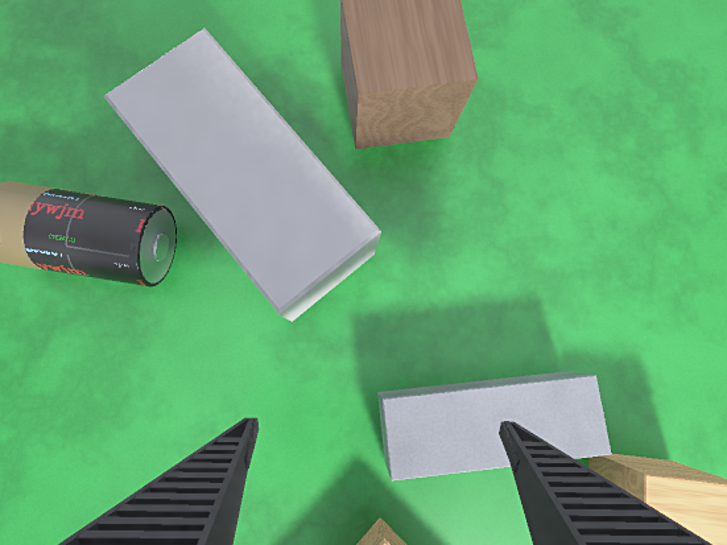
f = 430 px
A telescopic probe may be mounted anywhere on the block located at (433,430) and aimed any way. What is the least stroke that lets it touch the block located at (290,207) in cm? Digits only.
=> 4.6
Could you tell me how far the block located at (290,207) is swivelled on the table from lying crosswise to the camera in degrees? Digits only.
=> 50
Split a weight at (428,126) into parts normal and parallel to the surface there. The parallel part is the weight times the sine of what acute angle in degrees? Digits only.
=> 90
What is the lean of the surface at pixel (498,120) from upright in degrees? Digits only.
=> 90
